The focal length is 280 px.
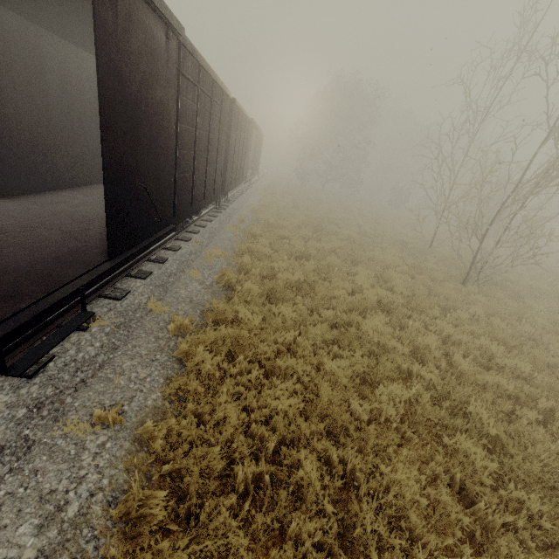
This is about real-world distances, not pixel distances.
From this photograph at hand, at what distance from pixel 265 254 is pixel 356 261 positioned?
3.76 meters

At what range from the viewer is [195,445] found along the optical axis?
363 centimetres

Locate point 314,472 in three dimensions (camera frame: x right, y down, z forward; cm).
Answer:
(39, 219, 317)

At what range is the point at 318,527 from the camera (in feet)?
9.54

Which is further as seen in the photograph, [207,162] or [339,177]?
[339,177]

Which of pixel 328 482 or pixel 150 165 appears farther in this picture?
pixel 150 165

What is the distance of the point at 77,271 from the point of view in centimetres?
362

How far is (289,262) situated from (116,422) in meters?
7.70

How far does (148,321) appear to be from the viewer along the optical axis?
5227mm

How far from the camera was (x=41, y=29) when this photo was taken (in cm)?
600

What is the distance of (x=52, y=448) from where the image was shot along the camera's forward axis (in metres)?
2.96

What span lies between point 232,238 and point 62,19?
6969 millimetres

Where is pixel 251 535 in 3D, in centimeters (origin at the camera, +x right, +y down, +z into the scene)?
(-30, 278, 303)

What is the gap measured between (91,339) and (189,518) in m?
2.87

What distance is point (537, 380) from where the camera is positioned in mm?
6242

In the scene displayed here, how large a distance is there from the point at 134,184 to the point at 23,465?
12.1ft

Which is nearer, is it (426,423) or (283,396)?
(283,396)

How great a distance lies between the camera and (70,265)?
373 cm

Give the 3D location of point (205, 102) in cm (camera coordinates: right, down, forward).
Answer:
(-193, -462, 731)

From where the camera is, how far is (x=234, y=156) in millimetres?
13078

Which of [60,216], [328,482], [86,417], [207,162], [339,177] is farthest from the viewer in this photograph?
[339,177]

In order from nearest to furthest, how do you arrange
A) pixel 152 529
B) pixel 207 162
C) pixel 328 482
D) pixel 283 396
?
pixel 152 529, pixel 328 482, pixel 283 396, pixel 207 162
